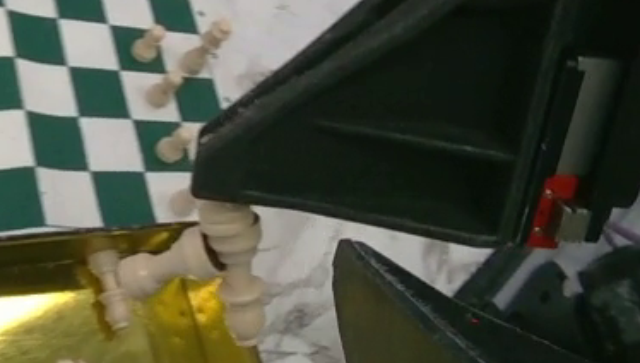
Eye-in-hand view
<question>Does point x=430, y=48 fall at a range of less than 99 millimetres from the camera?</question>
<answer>No.</answer>
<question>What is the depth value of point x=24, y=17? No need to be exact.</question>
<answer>About 439 millimetres.</answer>
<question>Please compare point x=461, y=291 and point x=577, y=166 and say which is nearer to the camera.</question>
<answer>Point x=577, y=166.</answer>
